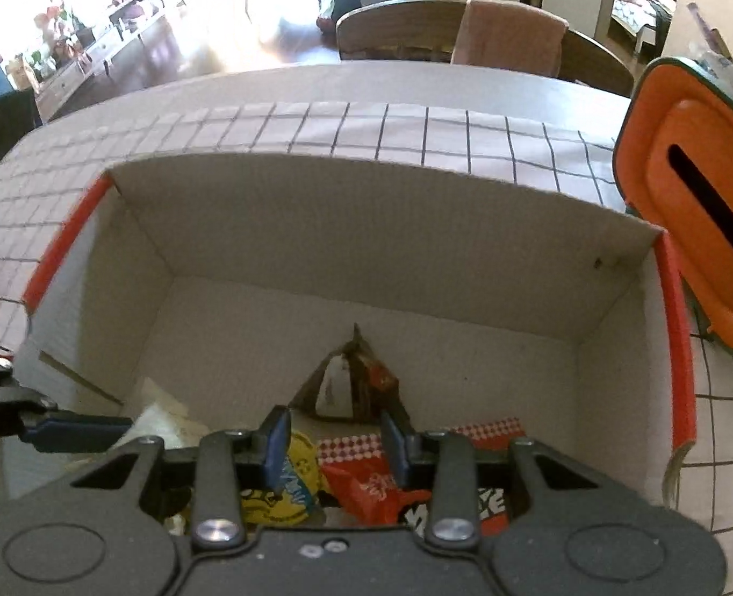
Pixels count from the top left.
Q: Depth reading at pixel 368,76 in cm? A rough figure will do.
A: 40 centimetres
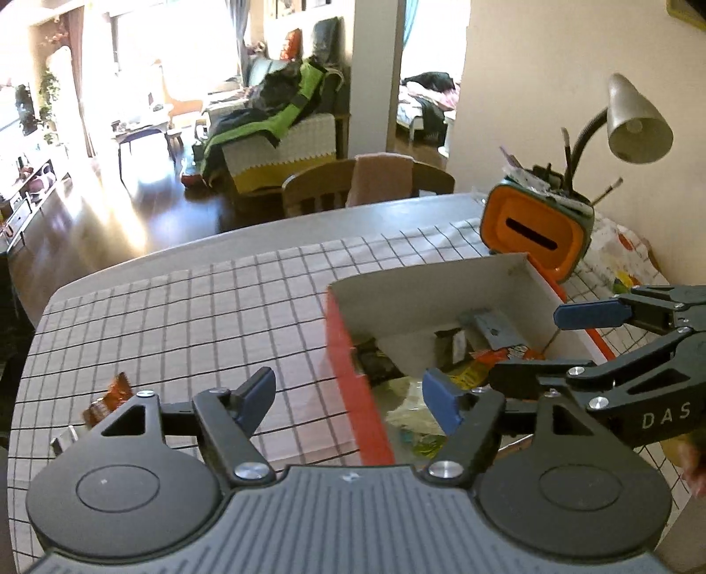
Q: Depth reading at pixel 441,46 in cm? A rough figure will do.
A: 283 centimetres
